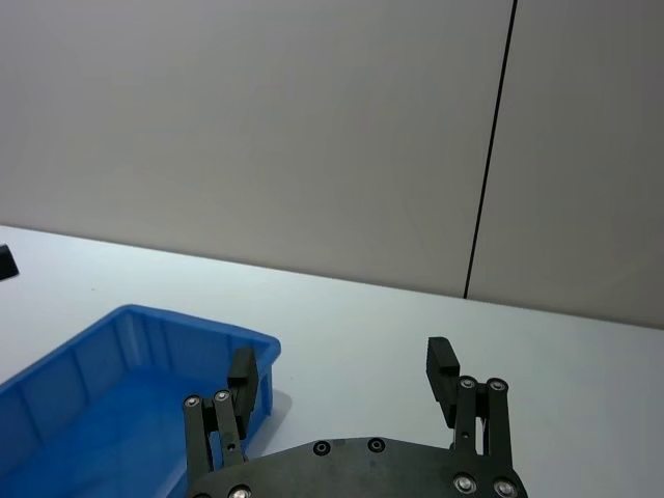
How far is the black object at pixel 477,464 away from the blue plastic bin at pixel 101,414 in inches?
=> approximately 15.1 inches
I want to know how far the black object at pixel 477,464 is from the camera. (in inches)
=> approximately 3.3 inches
